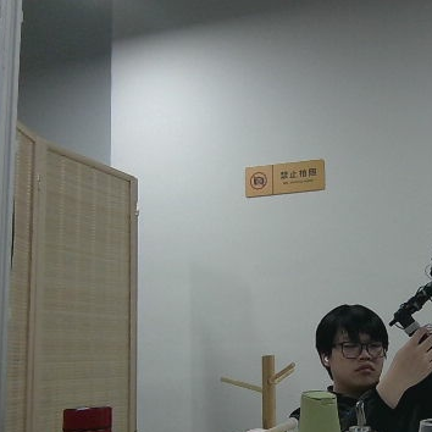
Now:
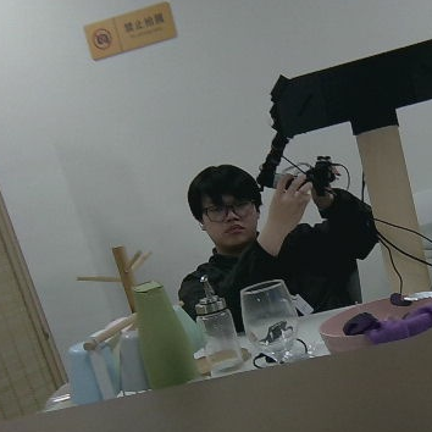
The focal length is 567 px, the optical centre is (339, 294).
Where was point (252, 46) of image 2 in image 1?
[391, 210]
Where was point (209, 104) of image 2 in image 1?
[340, 253]
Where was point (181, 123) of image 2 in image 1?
[310, 265]
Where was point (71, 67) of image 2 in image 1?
[225, 200]
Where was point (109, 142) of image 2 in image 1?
[240, 269]
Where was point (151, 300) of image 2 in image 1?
[322, 410]
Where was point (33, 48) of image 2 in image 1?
[198, 179]
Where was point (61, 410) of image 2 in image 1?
out of view
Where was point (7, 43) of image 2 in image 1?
[177, 172]
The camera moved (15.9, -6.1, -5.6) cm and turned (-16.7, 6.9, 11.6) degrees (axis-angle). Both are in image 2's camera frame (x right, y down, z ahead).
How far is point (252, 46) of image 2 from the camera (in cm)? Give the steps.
Match in image 1: (391, 210)
Lens distortion: small
Without the rotation = (391, 210) rotated by (16.7, -6.9, -11.6) degrees = (287, 27)
Shift in x = 287 - 252 = 35 px
Pixels from centre = 287 - 339 = -52 px
Depth = (focal length * move right - pixels from centre * move ahead) / shift = (567 * 15.9 - (-52) * (-5.6)) / 35 = (9015.3 - 291.2) / 35 = 8724.1 / 35 = 249.3 cm
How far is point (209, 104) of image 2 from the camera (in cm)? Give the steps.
Match in image 1: (340, 253)
Lens distortion: small
Without the rotation = (340, 253) rotated by (16.7, -6.9, -11.6) degrees = (243, 86)
Shift in x = 243 - 209 = 34 px
Pixels from centre = 243 - 339 = -96 px
Depth = (focal length * move right - pixels from centre * move ahead) / shift = (567 * 15.9 - (-96) * (-5.6)) / 34 = (9015.3 - 537.6) / 34 = 8477.7 / 34 = 249.3 cm
